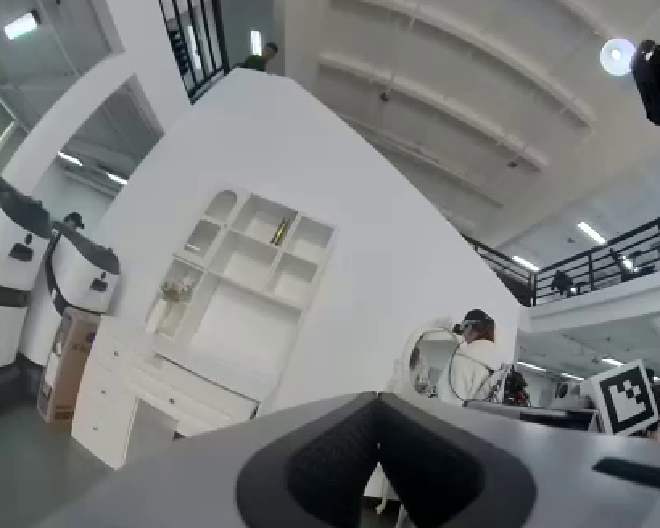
Is the spot at (235, 271) more than 80 cm from where the picture was taken? (yes/no)
yes

If I'm looking through this camera, how far away is the spot at (190, 171) in centimeters? Digits only.
213

Guess how far the spot at (348, 306) is from the lens. Report lengths in centimeters. Digits only.
183

How far from the camera would you say the spot at (503, 123) is in centimeters? Digits only.
414

Does the camera see the spot at (466, 81) at a greater distance than the spot at (372, 214)? (yes/no)
yes

